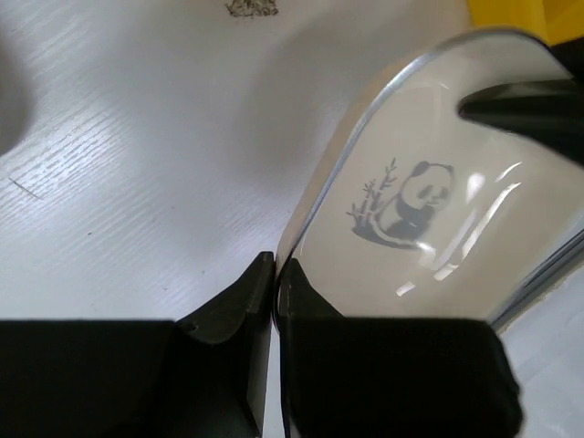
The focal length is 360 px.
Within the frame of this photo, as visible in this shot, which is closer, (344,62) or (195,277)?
(344,62)

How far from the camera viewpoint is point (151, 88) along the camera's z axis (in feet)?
0.70

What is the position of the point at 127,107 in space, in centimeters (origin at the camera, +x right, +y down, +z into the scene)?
(-9.8, -6.9, 21.2)

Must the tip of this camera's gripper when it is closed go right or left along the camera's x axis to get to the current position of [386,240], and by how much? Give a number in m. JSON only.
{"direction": "right", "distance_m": 0.052}

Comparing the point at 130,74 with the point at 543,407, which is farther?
the point at 543,407

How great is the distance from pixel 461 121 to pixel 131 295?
23.6 cm

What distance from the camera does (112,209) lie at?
0.23m

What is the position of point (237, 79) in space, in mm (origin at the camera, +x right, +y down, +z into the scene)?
(-35, -91, 227)

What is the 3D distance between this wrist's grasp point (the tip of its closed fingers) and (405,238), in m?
0.07

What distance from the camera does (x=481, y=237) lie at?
19.1 centimetres

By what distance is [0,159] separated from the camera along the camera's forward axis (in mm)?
200

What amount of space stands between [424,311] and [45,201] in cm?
23.6

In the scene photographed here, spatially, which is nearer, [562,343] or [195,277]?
[195,277]

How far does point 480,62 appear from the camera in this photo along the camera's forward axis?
142 mm

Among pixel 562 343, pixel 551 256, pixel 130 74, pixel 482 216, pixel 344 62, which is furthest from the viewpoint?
pixel 562 343

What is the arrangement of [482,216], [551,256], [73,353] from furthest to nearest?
[551,256], [482,216], [73,353]

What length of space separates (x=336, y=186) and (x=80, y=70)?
0.16 meters

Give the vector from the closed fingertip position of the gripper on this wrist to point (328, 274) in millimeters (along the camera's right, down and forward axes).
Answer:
(24, 9, 26)

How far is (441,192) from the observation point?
0.556 ft

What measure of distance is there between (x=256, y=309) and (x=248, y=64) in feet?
0.60

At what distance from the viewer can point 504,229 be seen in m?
0.19

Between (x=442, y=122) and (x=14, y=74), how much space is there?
217mm

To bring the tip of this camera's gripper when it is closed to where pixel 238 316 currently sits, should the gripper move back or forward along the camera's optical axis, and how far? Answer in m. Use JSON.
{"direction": "back", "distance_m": 0.066}

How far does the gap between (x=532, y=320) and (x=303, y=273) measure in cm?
45.1

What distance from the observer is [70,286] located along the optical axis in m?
0.24

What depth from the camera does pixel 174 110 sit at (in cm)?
22.2

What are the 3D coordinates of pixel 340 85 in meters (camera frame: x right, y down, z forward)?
(0.034, -0.096, 0.251)
